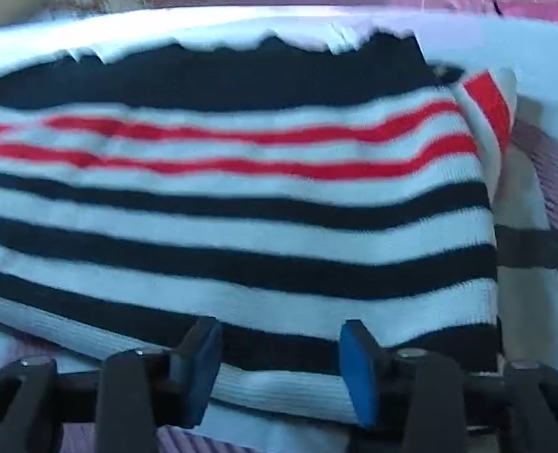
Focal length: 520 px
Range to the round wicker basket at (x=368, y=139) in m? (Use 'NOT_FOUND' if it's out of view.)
NOT_FOUND
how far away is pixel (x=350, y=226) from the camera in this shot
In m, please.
Around 0.222 m.
